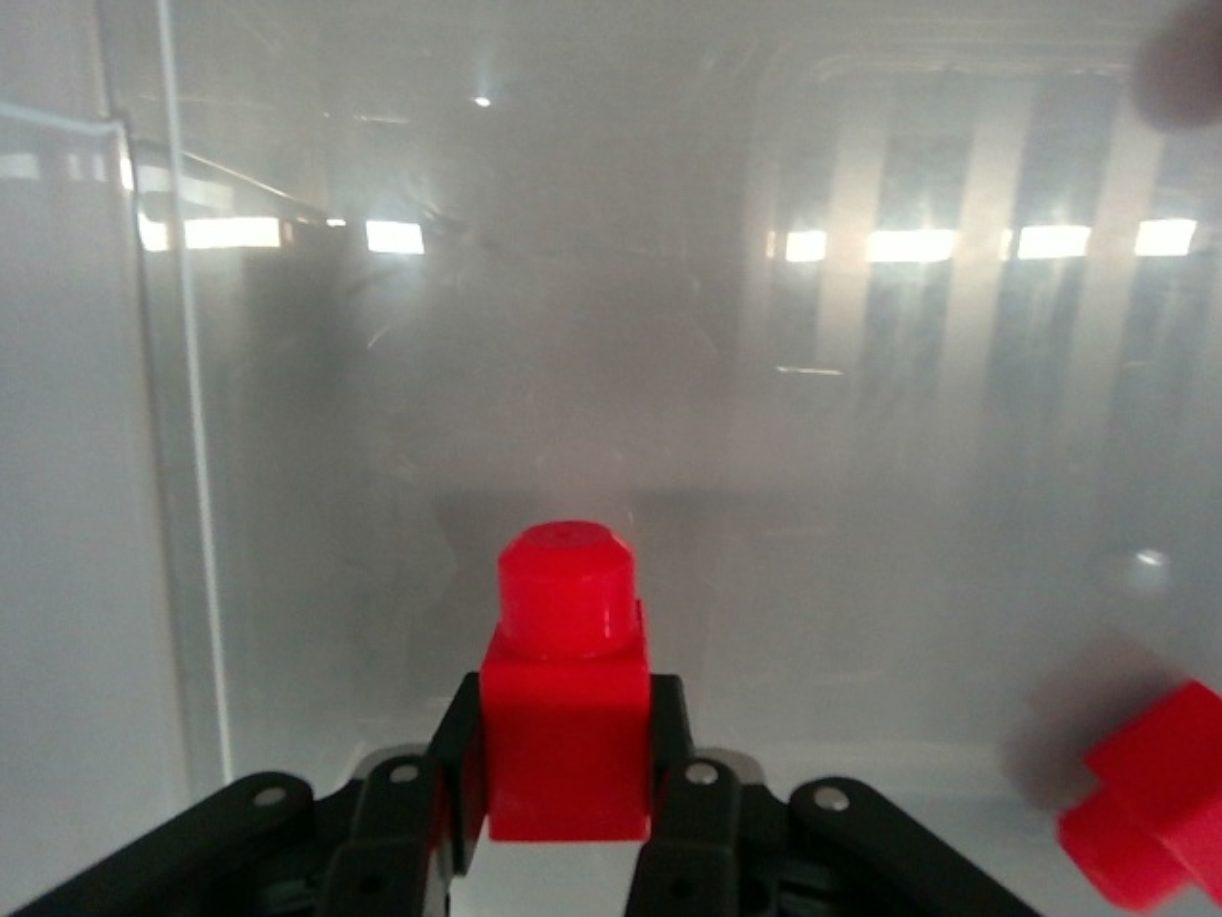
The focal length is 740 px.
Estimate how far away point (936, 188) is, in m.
0.171
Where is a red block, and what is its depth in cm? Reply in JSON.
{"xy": [568, 698], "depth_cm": 13.1}
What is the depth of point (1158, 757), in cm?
19.4
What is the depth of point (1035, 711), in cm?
20.4
